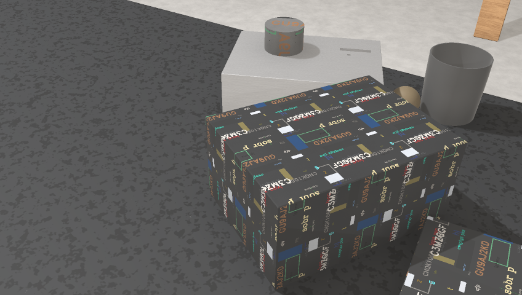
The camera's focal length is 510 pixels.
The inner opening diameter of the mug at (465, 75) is 7.3 cm.
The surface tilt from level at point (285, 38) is 90°.
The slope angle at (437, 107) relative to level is 87°.
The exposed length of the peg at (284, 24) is 3.2 cm.
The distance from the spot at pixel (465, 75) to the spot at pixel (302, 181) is 31.4 cm.
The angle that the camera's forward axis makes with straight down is 54°.
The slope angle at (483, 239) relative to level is 0°.
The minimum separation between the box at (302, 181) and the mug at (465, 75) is 11.6 cm.
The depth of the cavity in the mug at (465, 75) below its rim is 7.8 cm.
